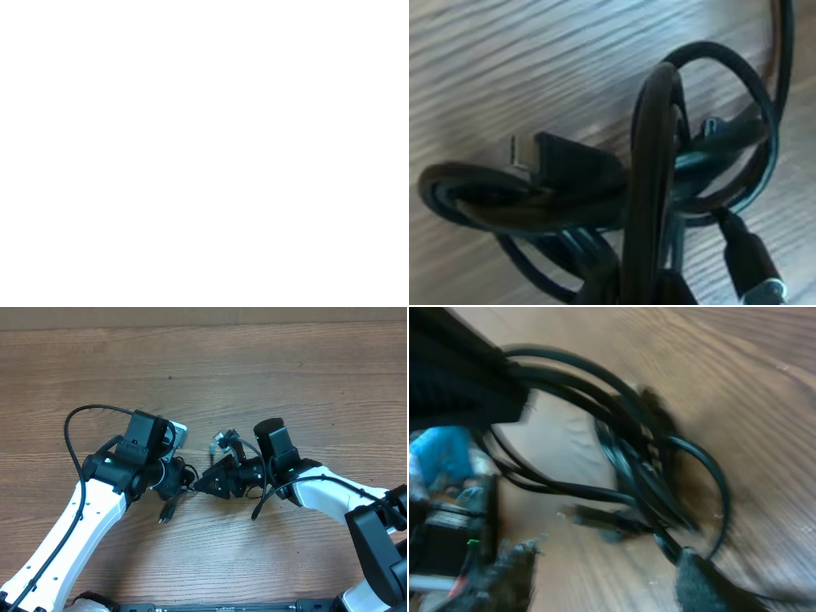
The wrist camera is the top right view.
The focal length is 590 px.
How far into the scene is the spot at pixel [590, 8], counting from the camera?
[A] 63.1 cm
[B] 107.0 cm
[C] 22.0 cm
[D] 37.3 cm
[C]
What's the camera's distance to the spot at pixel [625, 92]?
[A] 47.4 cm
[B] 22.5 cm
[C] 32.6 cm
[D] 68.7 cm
[B]
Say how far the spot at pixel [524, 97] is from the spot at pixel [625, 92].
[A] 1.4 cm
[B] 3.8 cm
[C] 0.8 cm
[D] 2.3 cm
[B]
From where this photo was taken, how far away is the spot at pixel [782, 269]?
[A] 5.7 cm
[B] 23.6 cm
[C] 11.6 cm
[B]
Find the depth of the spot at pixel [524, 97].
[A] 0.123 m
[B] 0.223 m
[B]
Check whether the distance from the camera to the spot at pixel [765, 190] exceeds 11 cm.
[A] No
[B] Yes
[B]
